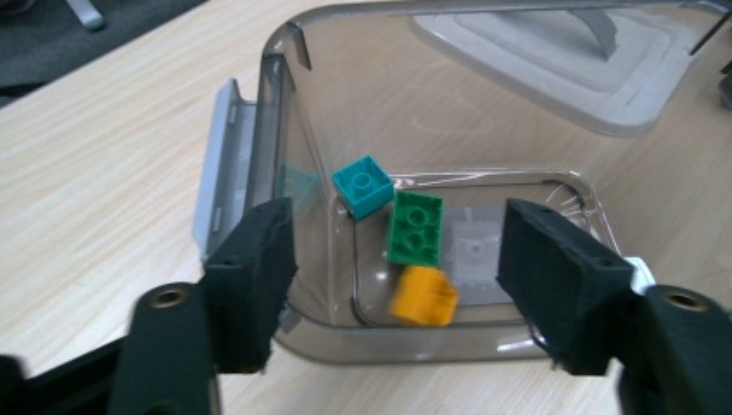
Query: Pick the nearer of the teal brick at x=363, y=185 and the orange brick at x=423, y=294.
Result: The orange brick
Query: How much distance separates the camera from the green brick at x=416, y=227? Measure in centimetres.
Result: 24.0cm
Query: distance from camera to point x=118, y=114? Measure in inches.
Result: 12.7in
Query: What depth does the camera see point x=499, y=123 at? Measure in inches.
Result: 12.3in
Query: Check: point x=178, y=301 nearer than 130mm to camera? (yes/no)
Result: Yes
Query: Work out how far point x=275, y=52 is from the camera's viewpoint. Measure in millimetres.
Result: 169mm
